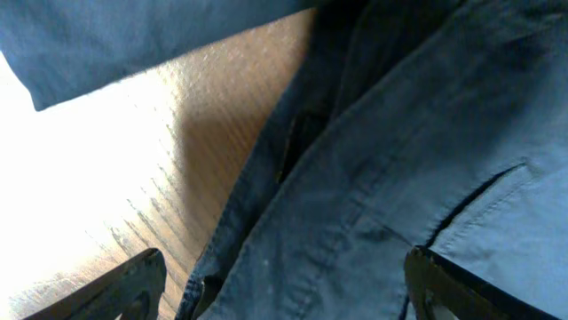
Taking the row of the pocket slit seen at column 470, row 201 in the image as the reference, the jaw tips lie below it.
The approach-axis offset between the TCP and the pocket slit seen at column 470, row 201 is 7.6 cm.
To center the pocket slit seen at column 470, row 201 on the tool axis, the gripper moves 11.4 cm right and 2.7 cm down.
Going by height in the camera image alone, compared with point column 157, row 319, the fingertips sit higher.
